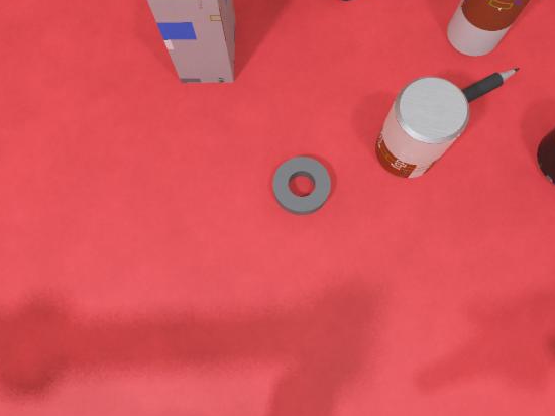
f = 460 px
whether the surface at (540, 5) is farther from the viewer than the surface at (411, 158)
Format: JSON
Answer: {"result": true}
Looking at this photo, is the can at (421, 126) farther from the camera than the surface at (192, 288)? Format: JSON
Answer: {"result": false}
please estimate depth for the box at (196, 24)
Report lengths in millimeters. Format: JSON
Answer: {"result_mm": 486}
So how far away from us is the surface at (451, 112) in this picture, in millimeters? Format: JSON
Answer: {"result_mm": 460}
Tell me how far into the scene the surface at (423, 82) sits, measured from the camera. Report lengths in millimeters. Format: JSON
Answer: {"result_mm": 469}
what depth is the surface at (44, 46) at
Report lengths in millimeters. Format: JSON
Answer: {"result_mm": 616}
